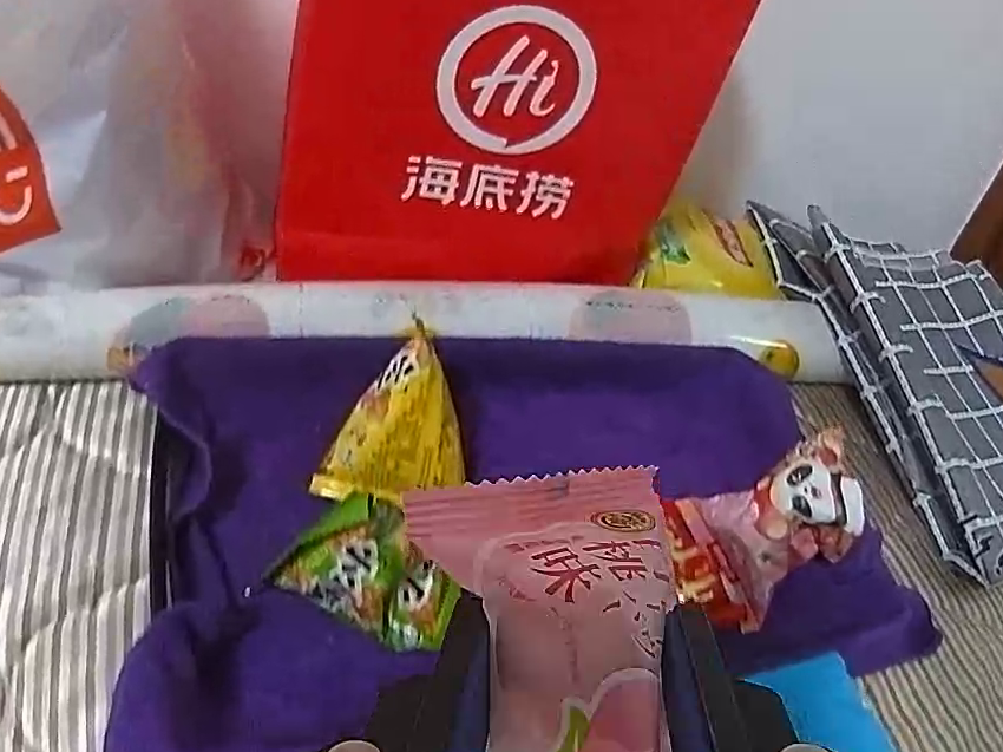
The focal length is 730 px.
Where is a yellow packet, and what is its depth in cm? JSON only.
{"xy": [398, 440], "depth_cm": 30.3}
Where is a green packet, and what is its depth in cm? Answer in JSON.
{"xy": [352, 563], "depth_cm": 24.7}
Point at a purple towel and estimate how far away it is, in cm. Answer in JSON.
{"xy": [241, 680], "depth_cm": 23.7}
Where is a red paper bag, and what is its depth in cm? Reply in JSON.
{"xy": [516, 36], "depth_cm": 32.1}
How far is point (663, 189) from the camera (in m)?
0.41
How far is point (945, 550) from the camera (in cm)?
42.4
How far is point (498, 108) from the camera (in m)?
0.35
